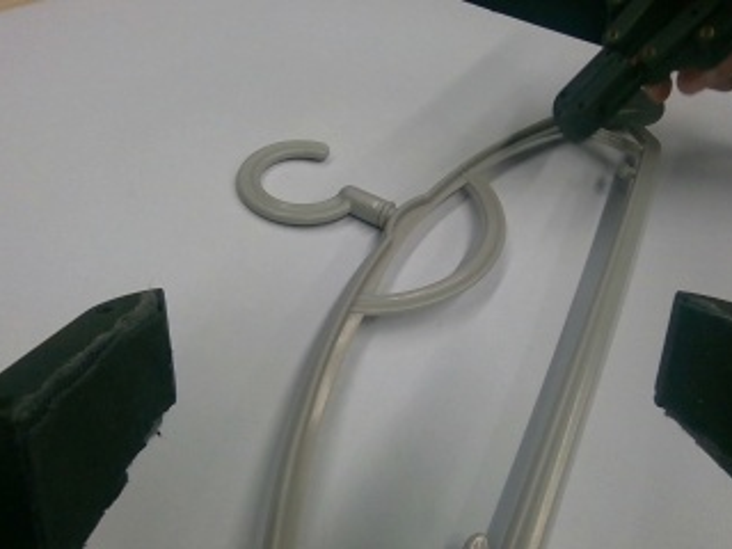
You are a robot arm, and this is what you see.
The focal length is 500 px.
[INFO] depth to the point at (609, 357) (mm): 212
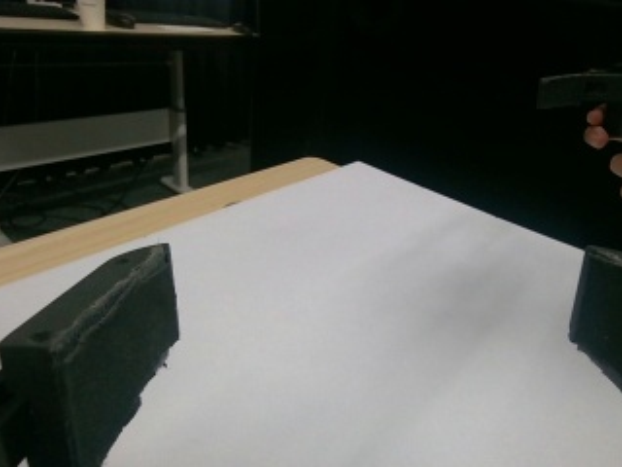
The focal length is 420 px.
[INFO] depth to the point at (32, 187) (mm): 1983
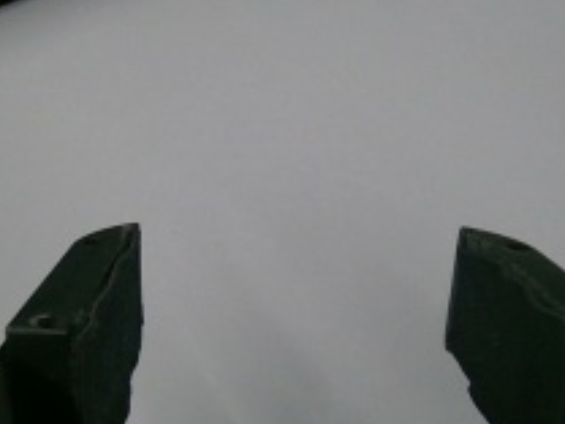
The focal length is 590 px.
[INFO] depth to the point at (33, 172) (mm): 260
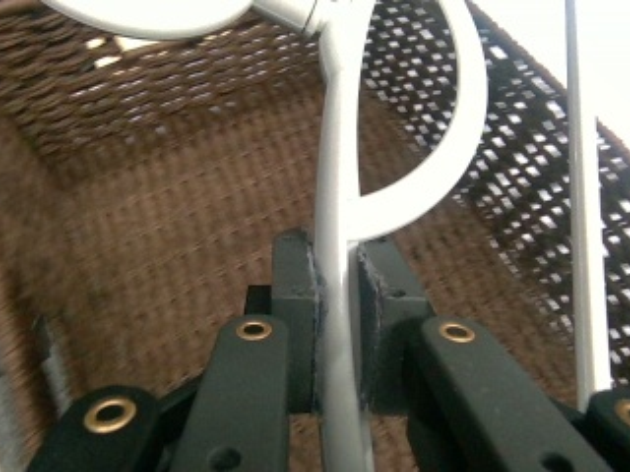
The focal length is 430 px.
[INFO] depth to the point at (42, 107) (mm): 267
